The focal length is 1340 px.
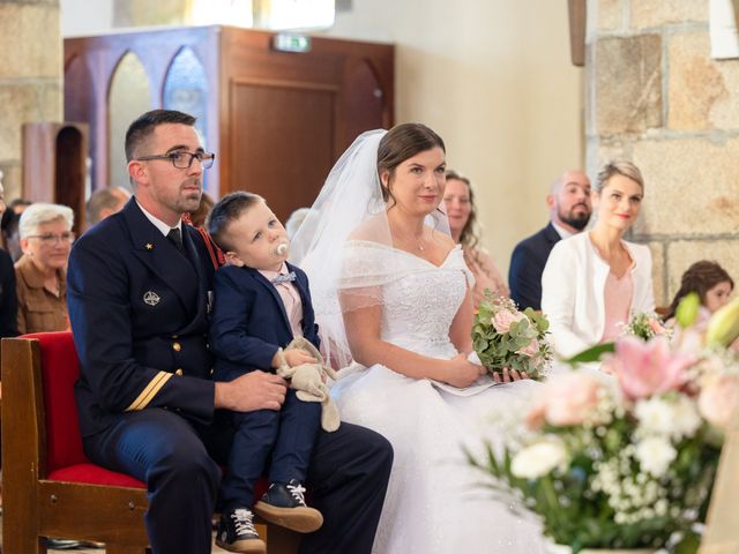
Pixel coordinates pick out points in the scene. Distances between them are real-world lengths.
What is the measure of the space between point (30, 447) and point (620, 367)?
81.4 inches

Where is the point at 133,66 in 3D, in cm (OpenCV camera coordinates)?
(-182, -163, 1038)

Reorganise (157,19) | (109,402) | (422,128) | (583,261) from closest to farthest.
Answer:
(109,402), (422,128), (583,261), (157,19)

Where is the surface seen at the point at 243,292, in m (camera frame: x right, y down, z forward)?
(-0.36, 0.04, 3.85)

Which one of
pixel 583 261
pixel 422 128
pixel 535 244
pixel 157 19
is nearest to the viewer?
pixel 422 128

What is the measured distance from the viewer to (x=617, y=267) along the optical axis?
555 cm

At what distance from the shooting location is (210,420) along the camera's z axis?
3.71m

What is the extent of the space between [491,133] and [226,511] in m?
6.82

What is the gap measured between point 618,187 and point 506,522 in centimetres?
206

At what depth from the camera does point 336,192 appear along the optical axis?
4.61 meters

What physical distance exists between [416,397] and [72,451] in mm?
1050

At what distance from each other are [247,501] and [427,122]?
280 inches

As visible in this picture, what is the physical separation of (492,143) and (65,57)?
11.0ft

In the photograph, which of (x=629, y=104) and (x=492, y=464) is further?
(x=629, y=104)

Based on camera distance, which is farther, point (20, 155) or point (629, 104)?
point (20, 155)

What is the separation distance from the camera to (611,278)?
5.48 metres

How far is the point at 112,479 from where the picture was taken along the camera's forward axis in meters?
3.63

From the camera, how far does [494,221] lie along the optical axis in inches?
397

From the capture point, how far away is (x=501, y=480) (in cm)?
215

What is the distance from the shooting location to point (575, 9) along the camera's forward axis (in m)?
6.20

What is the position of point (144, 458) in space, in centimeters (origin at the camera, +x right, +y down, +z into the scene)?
(-58, 47, 350)

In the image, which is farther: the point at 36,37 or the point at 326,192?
the point at 36,37

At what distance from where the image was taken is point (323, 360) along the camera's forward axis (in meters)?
4.35
